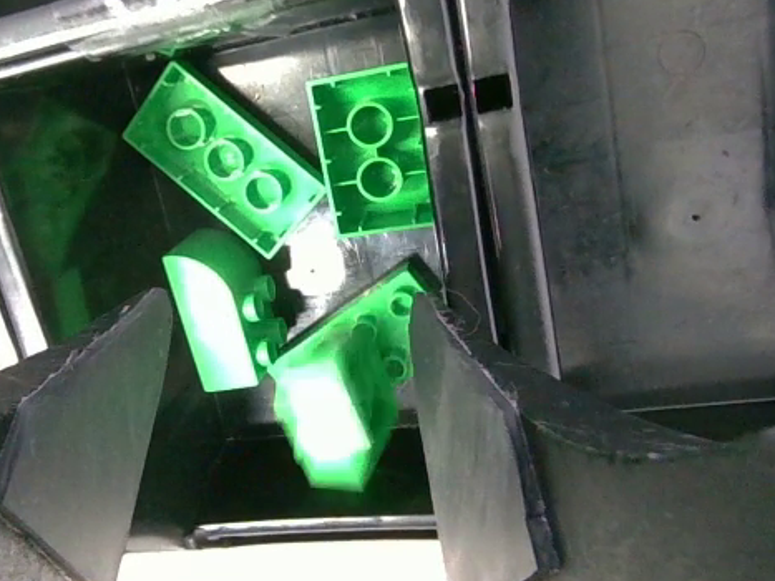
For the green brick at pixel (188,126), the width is 32mm.
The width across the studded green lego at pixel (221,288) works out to 32mm.
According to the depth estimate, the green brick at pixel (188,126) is 209mm from the camera.
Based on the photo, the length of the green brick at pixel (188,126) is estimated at 62mm.
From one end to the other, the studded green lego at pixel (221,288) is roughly 53mm.
